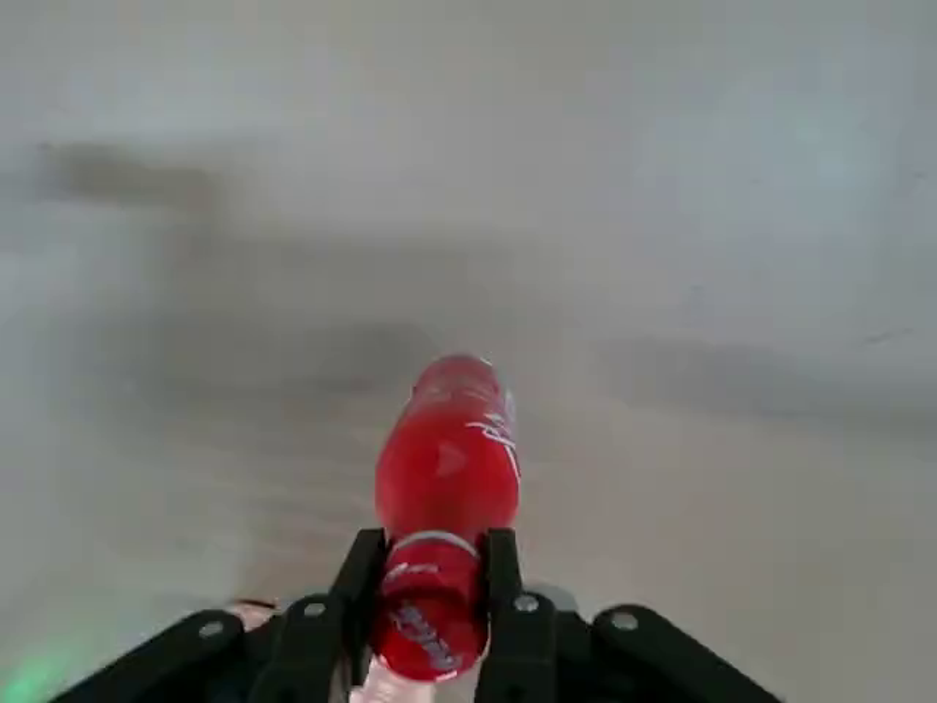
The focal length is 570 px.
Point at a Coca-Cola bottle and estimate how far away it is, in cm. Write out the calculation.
Position in the image: (447, 489)
Edge pixels: (378, 517), (514, 519)
Size in pixels = sqrt((514 - 378)**2 + (519 - 517)**2) = 136 px
Physical size ~ 4.1 cm
Distance from the camera = focal length * physical size / size in pixels = 570 * 4.1 / 136 = 17.2 cm
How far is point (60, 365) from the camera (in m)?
0.560
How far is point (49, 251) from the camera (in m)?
0.528
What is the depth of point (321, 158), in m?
0.454
